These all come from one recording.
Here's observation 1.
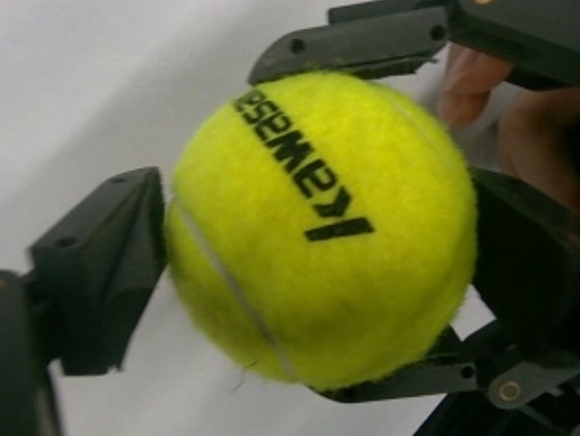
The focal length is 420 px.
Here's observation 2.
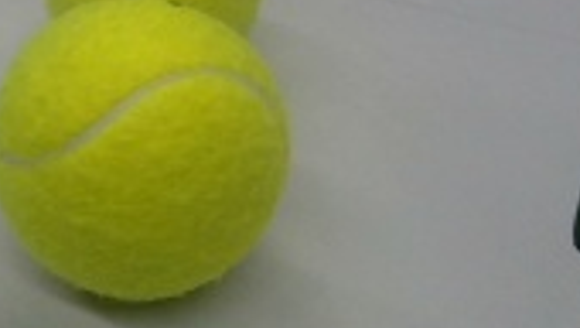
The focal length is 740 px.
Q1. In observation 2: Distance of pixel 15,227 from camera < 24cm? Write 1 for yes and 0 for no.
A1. 1

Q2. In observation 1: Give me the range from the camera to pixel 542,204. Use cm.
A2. 8.6cm.

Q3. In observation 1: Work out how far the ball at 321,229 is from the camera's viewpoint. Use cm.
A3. 7.6cm.

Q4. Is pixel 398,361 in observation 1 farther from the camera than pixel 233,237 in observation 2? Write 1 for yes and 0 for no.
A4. 0

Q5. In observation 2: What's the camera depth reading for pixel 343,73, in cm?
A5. 25.3cm.

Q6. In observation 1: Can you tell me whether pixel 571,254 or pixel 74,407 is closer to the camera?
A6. Pixel 571,254.

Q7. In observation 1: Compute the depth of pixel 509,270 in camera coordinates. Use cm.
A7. 8.7cm.

